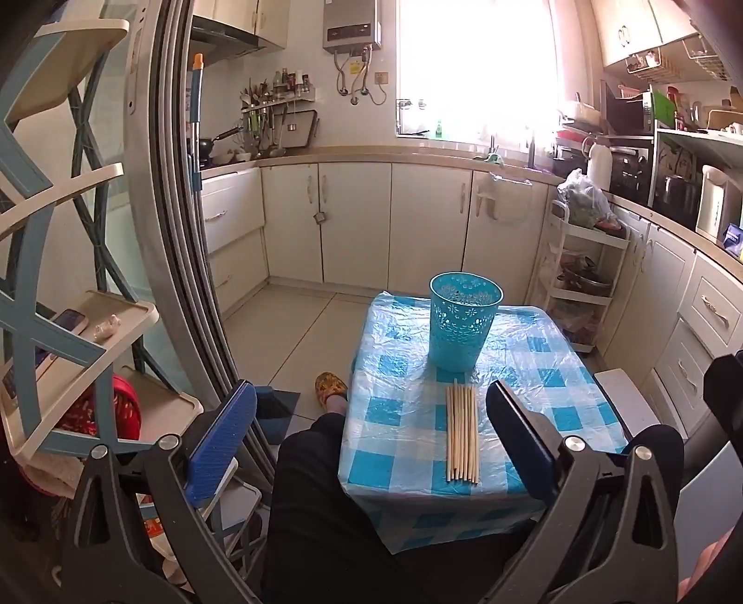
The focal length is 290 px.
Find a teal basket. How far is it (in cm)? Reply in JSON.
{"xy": [463, 338], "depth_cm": 46.8}
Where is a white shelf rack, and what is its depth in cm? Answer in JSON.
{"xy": [561, 229], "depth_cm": 91.0}
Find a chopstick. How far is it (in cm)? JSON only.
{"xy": [463, 439], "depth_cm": 38.0}
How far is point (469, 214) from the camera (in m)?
1.20
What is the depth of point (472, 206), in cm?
117.5
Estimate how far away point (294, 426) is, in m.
0.87
